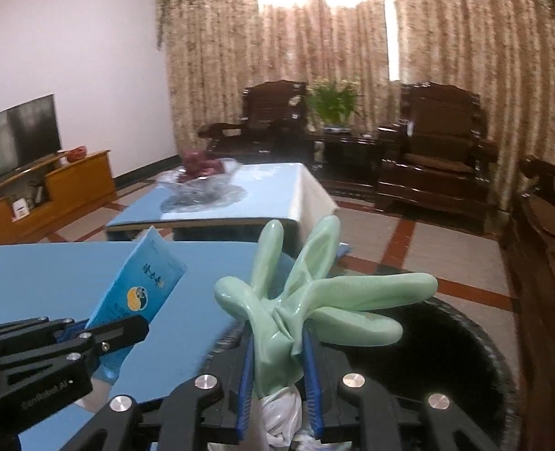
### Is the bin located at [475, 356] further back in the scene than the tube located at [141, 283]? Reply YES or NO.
YES

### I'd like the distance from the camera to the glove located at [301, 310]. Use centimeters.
11.3 centimeters

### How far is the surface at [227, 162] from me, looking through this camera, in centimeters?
88.1 centimeters

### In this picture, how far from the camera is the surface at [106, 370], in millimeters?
129 millimeters

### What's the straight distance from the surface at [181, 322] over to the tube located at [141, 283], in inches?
8.8 inches

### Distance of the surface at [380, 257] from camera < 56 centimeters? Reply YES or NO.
NO

